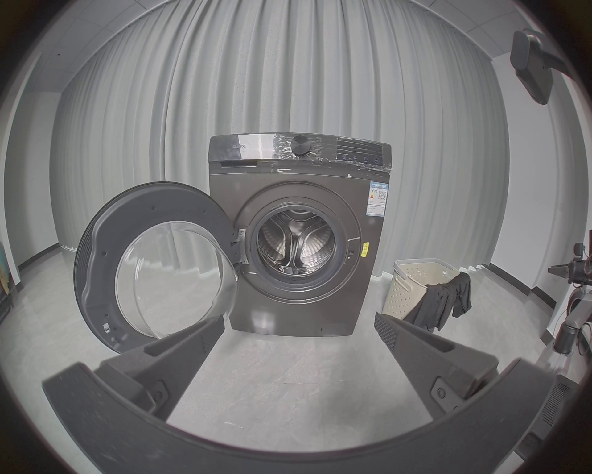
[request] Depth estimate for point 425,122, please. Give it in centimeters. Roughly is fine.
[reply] 80 cm, roughly.
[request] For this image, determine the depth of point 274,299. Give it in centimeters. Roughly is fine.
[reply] About 61 cm.
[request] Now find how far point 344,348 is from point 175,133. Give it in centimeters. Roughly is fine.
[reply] Somewhere around 163 cm.
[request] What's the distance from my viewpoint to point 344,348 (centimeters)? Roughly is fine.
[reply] It's 64 cm away.
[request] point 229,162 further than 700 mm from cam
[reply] no
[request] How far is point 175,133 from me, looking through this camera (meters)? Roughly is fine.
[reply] Around 0.82 m.
